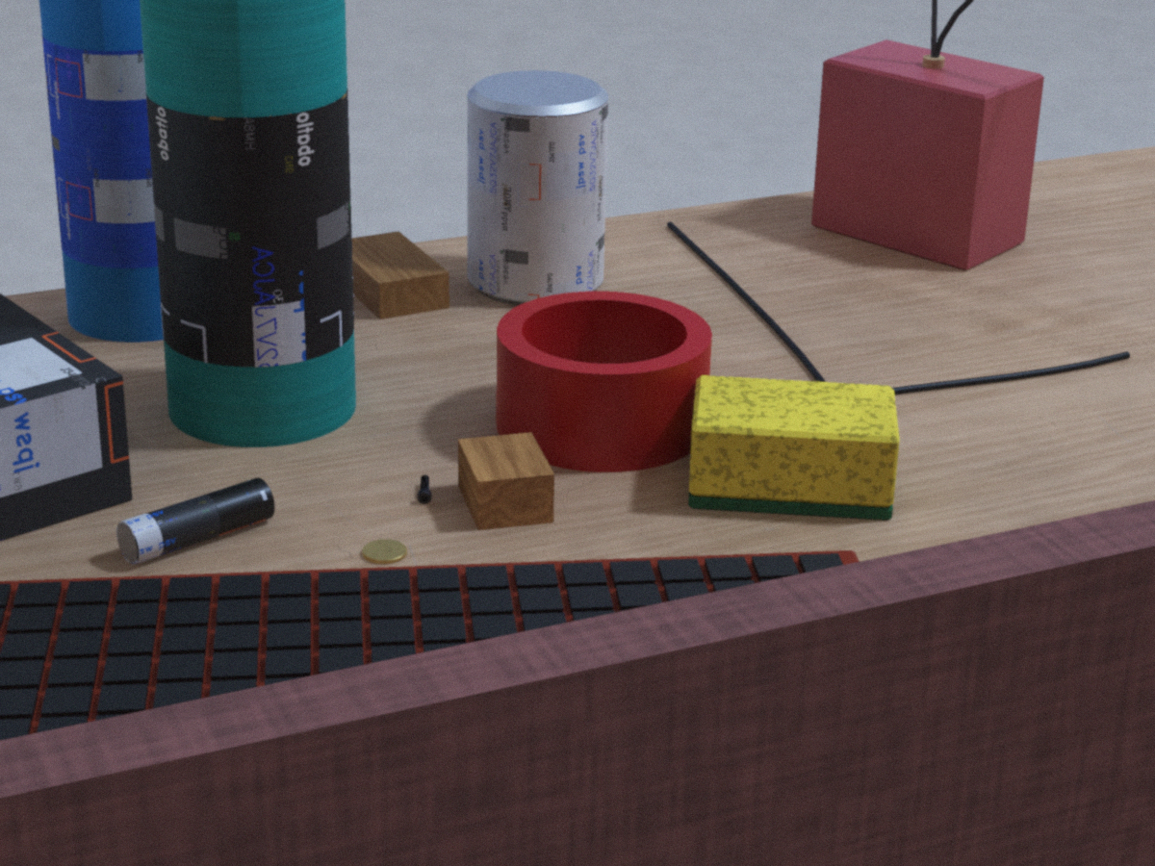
From where the camera sits, does the can located at (536, 185) lie nearer than the block located at (505, 481)? (yes/no)
no

For my depth test, please say which of the surface at (780, 455) and the surface at (962, 298) is the farther object.
I'd go with the surface at (962, 298).

distance from camera to the surface at (151, 277) (cm)?
The camera is 104.0 cm from the surface at (151, 277).

The surface at (795, 347) vs the surface at (806, 470): is the first one nearer the camera? (yes/no)
no

